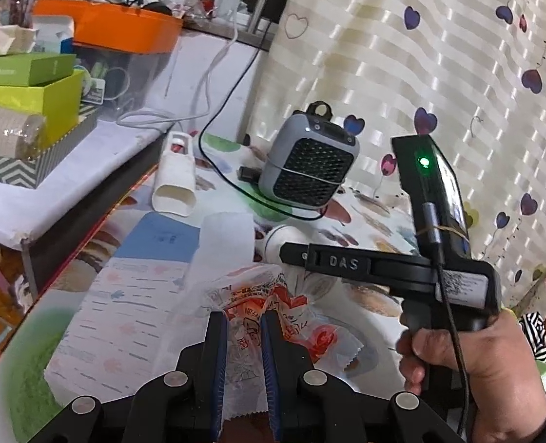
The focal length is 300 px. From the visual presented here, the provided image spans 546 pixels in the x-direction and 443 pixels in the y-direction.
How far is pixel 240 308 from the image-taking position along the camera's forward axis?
0.405 feet

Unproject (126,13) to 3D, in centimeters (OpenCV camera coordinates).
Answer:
(-21.8, -33.6, 34.9)

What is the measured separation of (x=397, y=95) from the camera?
55.4 centimetres

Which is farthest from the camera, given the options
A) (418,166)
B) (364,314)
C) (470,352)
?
(364,314)

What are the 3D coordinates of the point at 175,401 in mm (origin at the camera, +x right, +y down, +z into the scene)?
(-25, 48, 66)

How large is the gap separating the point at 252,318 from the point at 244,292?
0.45 inches

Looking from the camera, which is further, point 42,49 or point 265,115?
point 265,115

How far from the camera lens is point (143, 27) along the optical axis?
37.7 cm

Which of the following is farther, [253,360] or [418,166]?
[418,166]

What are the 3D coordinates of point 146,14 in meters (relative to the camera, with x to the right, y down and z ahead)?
(-0.188, -0.338, 0.365)

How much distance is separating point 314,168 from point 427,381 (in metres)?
0.299

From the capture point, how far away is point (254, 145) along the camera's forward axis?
60.8 centimetres

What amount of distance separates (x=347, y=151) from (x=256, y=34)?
36.6 cm

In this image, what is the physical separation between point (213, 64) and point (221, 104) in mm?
94

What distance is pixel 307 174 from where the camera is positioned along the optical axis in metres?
0.400

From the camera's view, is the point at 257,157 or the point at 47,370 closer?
the point at 47,370

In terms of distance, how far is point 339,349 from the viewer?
12.5cm

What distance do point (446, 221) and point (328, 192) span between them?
0.279m

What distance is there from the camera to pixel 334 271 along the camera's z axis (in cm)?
17.9

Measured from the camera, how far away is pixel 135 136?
454 millimetres

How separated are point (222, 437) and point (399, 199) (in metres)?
0.677

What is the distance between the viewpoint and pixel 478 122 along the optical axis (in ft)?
1.787

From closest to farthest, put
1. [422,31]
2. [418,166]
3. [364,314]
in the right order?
1. [418,166]
2. [364,314]
3. [422,31]
